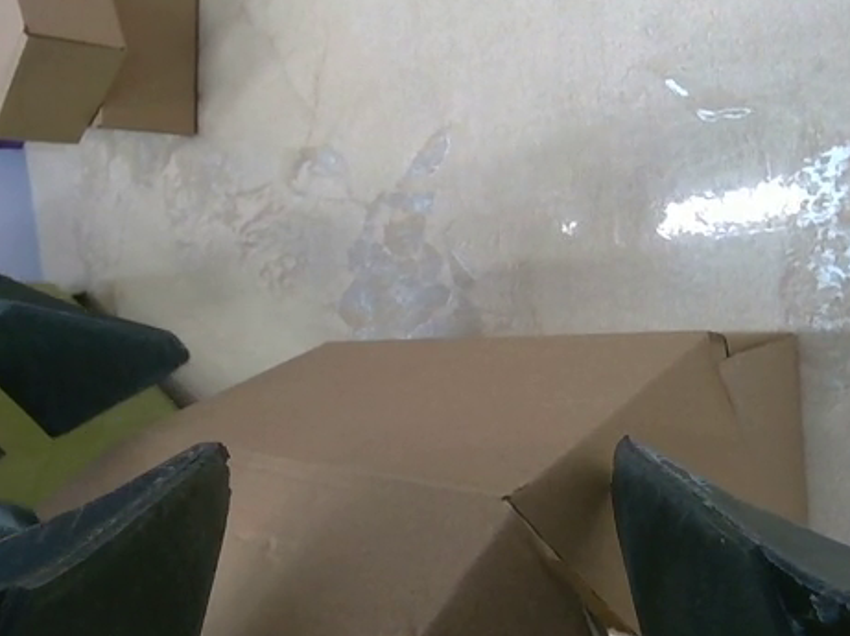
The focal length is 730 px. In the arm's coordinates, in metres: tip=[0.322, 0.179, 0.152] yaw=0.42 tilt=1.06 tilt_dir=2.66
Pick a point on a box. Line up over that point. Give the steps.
Box: pixel (43, 30)
Where the gripper would land: (507, 436)
Error right in the image ≈ -0.295 m
Error up in the image ≈ 0.159 m
Image right, in the arm's axes = (cos(yaw), sin(yaw)) = (cos(0.42), sin(0.42)) = (0.913, 0.408)
Image up, in the arm's axes = (-sin(yaw), cos(yaw)) = (-0.408, 0.913)
Move = error right × image right + error up × image up = -0.295 × (0.913, 0.408) + 0.159 × (-0.408, 0.913) = (-0.334, 0.025) m
Goal = tip + move = (0.322, 0.179) + (-0.334, 0.025) = (-0.012, 0.204) m
Length of the move = √((-0.334)² + 0.025²) = 0.335 m
Already lined up (within 0.02 m)? 0.335 ≥ 0.02, so no
